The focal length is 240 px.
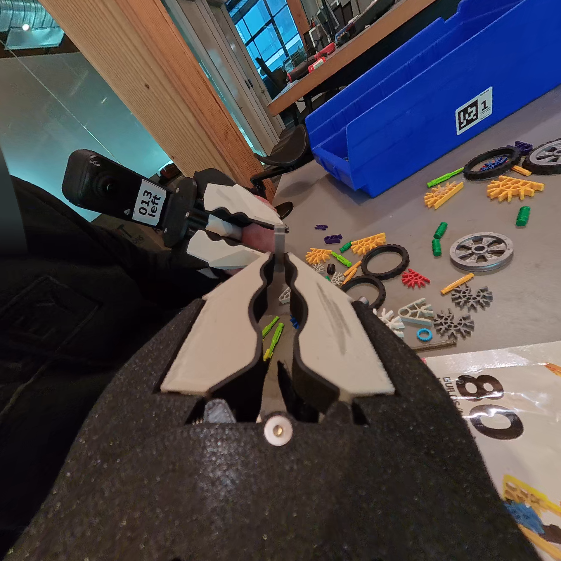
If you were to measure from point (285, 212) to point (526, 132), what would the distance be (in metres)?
0.317

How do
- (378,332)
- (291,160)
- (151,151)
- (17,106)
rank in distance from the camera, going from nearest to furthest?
(378,332)
(291,160)
(17,106)
(151,151)

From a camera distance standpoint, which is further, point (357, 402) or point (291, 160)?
point (291, 160)

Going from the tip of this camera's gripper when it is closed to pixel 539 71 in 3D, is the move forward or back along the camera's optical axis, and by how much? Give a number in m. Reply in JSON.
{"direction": "forward", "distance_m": 0.104}

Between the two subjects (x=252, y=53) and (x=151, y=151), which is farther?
(x=252, y=53)

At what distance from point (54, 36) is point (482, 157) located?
449.2 cm

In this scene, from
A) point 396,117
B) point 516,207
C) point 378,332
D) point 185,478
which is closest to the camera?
point 185,478

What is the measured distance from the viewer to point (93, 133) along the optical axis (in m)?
1.865

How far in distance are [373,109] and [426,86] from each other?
2.24 inches

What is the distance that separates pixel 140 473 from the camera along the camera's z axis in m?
0.045

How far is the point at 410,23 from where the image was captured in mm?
516

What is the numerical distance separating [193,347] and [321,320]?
0.045 metres

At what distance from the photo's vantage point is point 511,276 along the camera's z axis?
0.165 metres

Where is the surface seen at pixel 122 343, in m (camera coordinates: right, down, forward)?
(-0.187, 0.075, 0.279)

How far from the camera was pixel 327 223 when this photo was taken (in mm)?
345

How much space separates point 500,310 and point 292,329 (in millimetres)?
162

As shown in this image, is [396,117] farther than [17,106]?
No

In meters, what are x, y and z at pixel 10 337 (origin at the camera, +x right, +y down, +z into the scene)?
(-0.227, 0.048, 0.198)

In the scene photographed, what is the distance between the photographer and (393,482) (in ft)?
0.145

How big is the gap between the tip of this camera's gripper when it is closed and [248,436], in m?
0.113

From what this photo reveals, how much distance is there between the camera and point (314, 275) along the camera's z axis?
113mm

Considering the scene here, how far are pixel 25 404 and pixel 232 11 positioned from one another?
7265 mm

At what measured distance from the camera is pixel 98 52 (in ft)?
1.825

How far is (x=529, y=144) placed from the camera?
0.236 meters

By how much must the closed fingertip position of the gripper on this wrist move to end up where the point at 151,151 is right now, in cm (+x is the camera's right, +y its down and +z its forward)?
(-127.6, -126.6, 218.0)

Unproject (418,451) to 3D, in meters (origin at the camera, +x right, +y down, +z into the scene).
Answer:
(0.030, 0.038, 0.052)

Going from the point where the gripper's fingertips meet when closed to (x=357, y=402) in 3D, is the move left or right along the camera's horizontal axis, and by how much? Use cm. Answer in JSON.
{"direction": "right", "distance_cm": 2.0}
